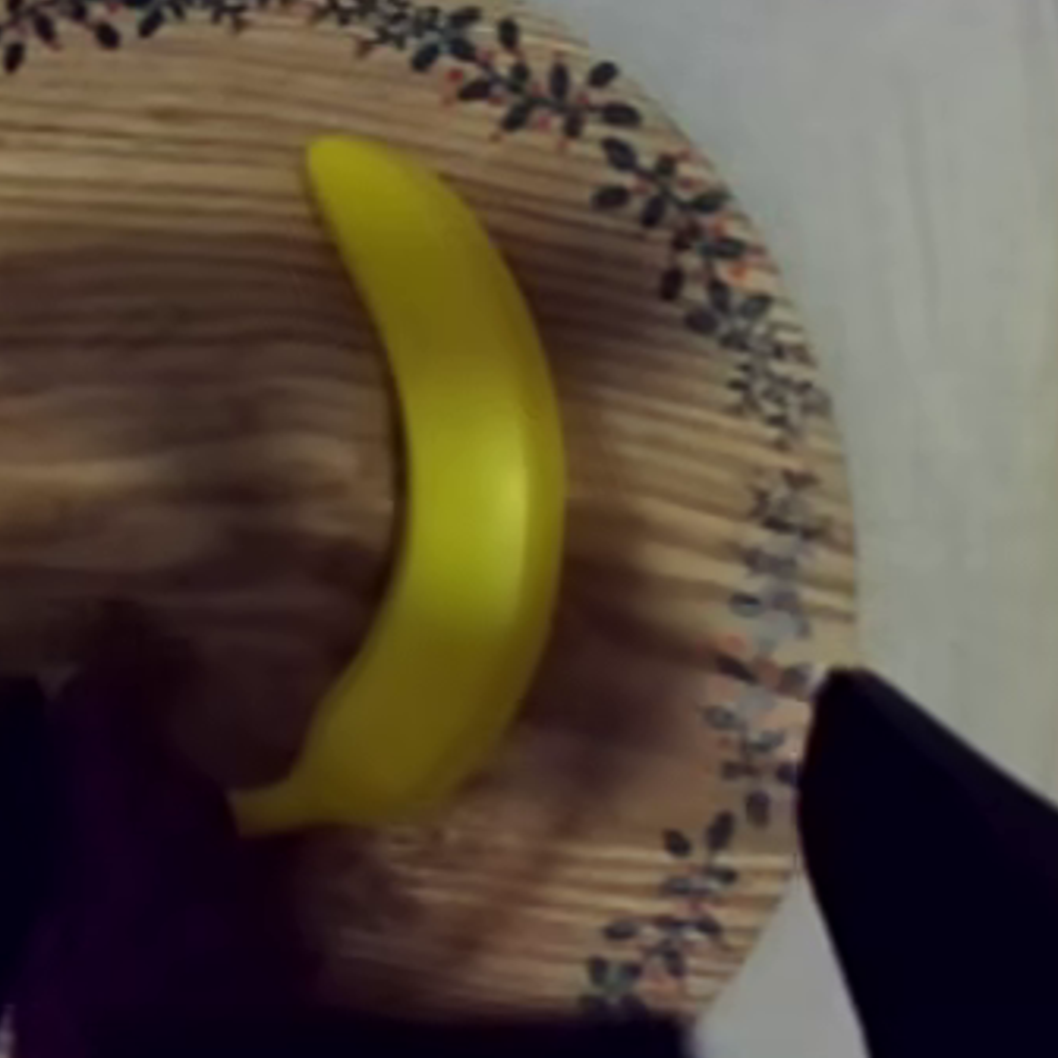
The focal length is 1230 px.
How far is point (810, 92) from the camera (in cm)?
26.7
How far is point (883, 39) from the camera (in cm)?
26.9
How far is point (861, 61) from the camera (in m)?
0.268
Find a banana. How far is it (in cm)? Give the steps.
Position in the image: (417, 706)
Edge pixels: (381, 822), (452, 190)
Apparent size = √((452 − 381)² + (822 − 190)²) = 636 px
Physical size ≈ 12.7 cm
Depth = focal length × physical size ÷ apparent size = 1230 × 12.7 ÷ 636 = 24.6 cm
